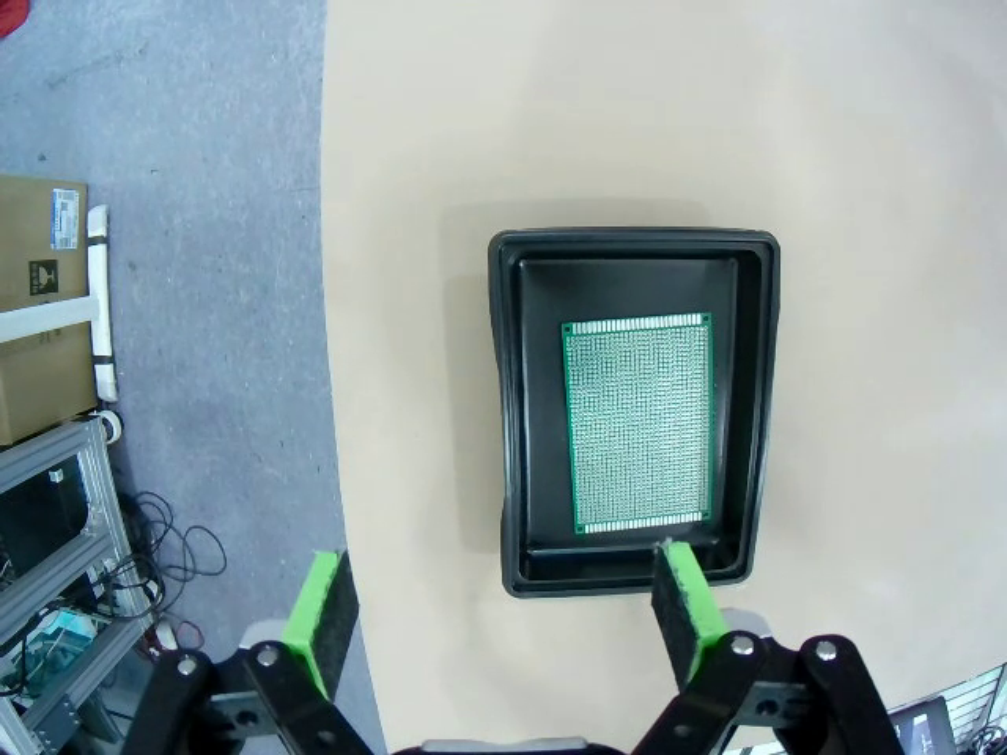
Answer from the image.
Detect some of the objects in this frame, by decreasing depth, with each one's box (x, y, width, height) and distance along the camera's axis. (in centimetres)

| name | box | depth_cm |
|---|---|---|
| black cable | [0, 491, 228, 206] | 133.9 |
| aluminum frame | [0, 418, 153, 337] | 111.0 |
| white cardboard tube | [87, 204, 31, 199] | 107.6 |
| brown cardboard box | [0, 175, 98, 270] | 100.3 |
| green perforated circuit board | [562, 313, 152, 220] | 29.3 |
| black plastic tray | [489, 228, 290, 370] | 27.9 |

